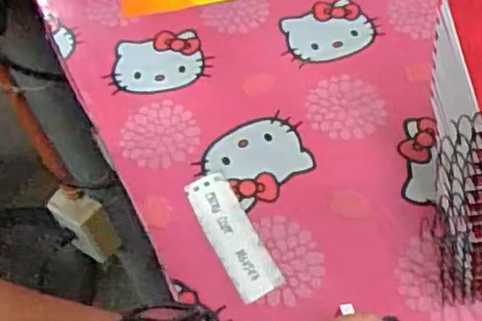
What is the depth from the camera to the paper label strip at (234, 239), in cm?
45.8
